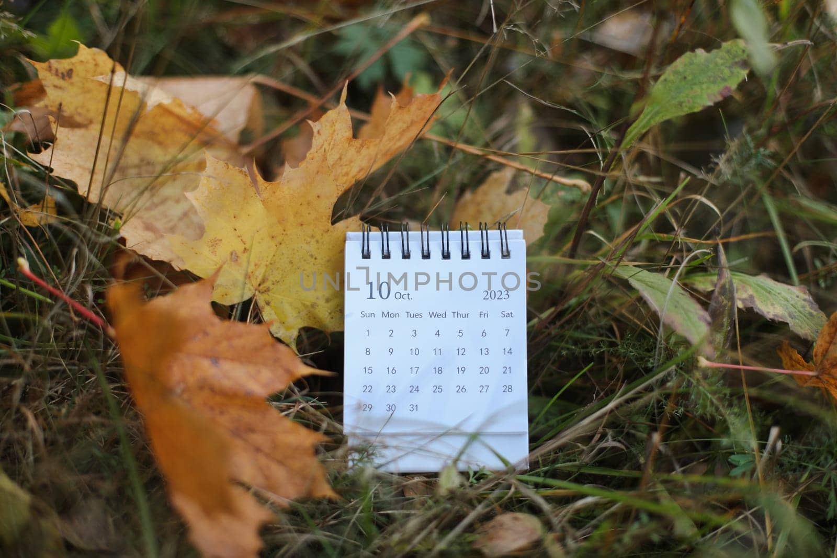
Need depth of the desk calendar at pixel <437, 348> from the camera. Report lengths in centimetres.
30.3 cm.
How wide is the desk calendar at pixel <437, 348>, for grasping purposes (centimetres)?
7.9 cm.
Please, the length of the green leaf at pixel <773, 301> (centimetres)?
6.1 cm.
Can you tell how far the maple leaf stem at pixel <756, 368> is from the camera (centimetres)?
28.0 cm.
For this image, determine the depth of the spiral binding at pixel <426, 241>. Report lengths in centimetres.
30.8 cm.
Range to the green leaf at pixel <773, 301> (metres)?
0.304 m.
